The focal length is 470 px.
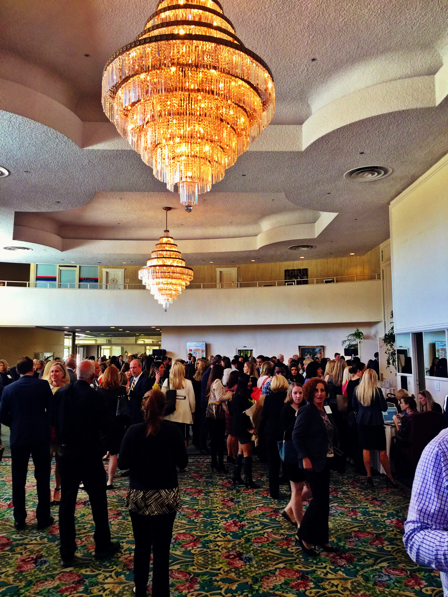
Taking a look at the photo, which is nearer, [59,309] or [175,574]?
[175,574]

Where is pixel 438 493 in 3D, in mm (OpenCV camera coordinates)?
(761, 689, 1653)

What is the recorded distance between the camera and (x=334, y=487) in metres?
6.80

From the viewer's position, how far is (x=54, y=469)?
823 cm

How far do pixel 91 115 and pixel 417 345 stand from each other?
7.76 meters

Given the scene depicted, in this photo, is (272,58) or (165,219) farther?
(165,219)

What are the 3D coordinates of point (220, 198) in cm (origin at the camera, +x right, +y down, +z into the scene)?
(-12, -303, 1409)

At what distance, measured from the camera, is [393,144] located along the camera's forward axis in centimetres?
788

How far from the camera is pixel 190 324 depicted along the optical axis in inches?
808

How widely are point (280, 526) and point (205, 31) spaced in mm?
5183

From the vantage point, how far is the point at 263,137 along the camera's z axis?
8234 mm

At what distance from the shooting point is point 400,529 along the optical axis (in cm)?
513

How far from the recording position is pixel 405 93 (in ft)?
22.1

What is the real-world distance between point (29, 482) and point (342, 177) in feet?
25.9

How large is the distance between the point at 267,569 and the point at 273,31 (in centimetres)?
636

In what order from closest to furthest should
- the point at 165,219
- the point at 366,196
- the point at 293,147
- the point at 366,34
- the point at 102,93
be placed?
the point at 102,93
the point at 366,34
the point at 293,147
the point at 366,196
the point at 165,219

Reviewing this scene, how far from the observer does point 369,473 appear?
267 inches

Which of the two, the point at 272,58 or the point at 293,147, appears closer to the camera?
the point at 272,58

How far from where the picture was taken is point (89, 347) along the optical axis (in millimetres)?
35125

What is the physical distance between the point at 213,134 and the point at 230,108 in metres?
0.31

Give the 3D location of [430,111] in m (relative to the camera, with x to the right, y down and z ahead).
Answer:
(2.99, -2.72, 6.77)

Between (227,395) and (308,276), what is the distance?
617 inches

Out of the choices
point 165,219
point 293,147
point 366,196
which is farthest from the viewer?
point 165,219
